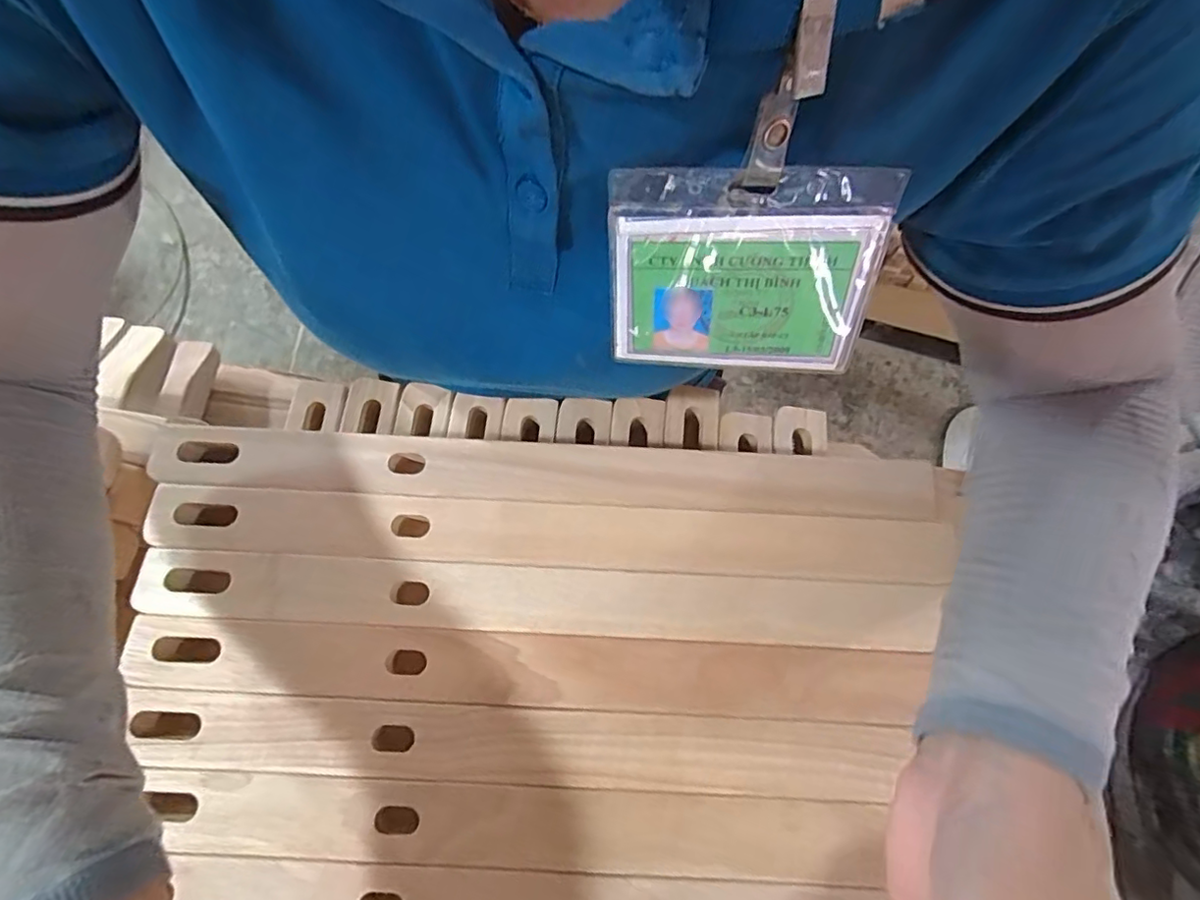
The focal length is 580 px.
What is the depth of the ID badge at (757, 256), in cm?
22.3
